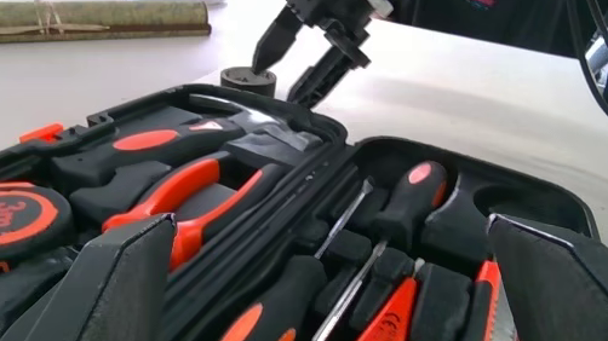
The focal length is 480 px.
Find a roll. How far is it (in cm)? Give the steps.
Position in the image: (248, 81)
Endpoints: (220, 72), (275, 85)
Apparent size = √((275 - 220)² + (85 - 72)²) = 57 px
True size ≈ 5.2 cm
Distance from the camera = focal length · true size / apparent size = 480 · 5.2 / 57 = 43.8 cm
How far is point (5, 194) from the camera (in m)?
0.222
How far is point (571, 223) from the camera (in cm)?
26.6
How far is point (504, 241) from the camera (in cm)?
9.5
